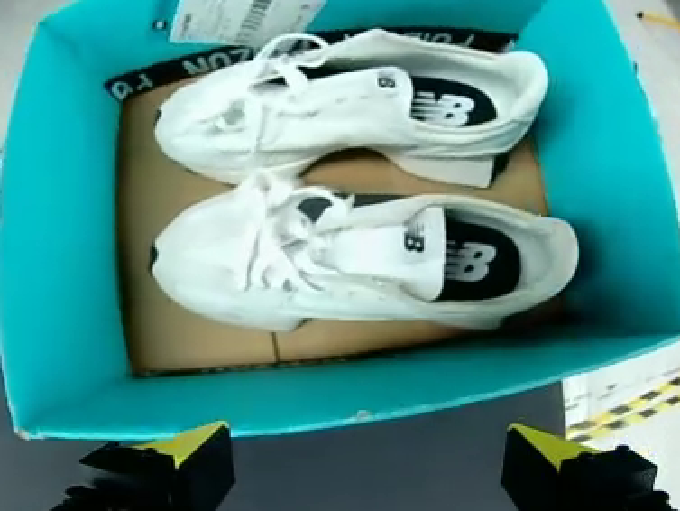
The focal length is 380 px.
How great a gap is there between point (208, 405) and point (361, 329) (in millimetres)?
144

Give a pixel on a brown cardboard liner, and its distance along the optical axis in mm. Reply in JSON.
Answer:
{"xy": [208, 347], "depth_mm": 296}

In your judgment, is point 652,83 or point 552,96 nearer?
point 552,96

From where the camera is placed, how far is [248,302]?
23.3 centimetres

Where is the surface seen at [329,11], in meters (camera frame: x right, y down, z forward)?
(-0.012, -0.196, 0.262)

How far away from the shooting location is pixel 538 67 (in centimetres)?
19.9

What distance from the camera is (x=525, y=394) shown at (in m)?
0.299

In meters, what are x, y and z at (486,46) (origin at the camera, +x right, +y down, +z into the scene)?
(0.138, -0.210, 0.317)

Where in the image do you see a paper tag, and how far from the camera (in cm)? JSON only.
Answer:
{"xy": [244, 13], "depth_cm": 24.8}

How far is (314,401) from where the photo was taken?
0.581 feet

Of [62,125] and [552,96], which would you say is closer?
[62,125]

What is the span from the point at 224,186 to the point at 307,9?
16.2 centimetres

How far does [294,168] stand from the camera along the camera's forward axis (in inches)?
11.74

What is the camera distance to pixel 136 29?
23.2 centimetres

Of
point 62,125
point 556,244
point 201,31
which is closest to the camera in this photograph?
point 556,244

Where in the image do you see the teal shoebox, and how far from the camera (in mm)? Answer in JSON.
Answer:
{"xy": [64, 232], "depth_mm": 227}

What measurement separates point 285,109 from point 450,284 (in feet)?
0.530

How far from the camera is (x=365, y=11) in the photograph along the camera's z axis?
0.870 ft

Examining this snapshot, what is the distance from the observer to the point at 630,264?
20.5cm

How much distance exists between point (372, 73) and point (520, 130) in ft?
0.358
